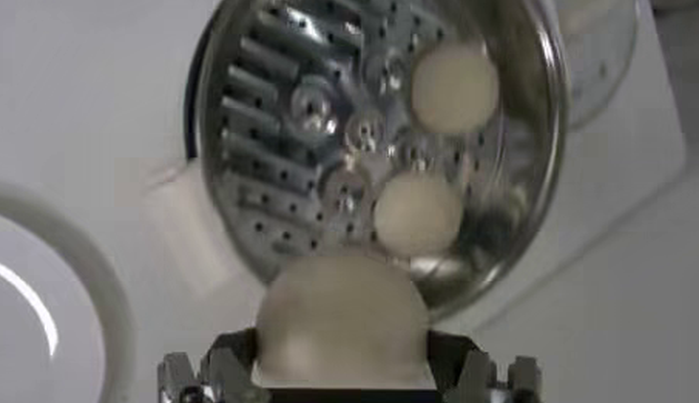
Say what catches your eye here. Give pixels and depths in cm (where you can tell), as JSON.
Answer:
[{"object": "steel pot", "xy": [520, 42], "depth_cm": 43.5}, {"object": "pale baozi", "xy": [340, 317]}]

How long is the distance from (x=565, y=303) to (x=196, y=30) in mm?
560

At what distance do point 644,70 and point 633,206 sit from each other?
19.6 cm

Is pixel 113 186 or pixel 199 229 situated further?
pixel 113 186

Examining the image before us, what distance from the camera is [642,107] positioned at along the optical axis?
2.499 ft

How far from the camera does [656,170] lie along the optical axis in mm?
791

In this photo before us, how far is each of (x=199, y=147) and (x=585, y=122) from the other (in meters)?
0.589

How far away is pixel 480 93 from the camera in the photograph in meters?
0.424

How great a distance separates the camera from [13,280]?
0.449m

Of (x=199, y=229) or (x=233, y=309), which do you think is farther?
(x=233, y=309)

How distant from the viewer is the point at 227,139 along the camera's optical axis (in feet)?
1.262

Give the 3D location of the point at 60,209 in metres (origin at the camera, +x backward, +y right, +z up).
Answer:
(-0.469, -0.279, -0.007)

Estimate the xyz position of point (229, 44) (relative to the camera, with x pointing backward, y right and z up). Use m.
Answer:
(-0.358, -0.086, 0.111)

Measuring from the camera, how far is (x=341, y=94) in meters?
0.417

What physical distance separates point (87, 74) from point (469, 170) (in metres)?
0.369

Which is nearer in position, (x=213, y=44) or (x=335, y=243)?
(x=213, y=44)

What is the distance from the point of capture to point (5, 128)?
443 mm

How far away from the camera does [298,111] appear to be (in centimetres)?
40.5
